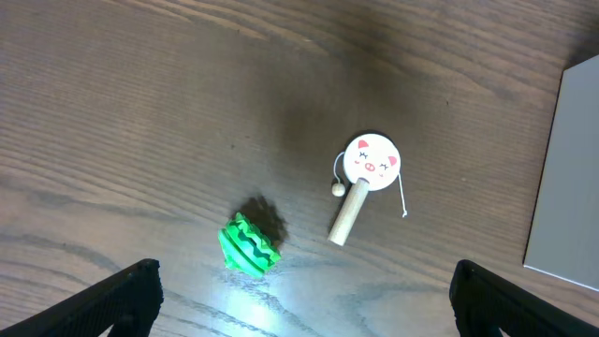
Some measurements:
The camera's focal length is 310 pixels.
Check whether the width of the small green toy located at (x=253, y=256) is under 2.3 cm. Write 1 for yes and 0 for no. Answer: 0
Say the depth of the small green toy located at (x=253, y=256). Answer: 226 mm
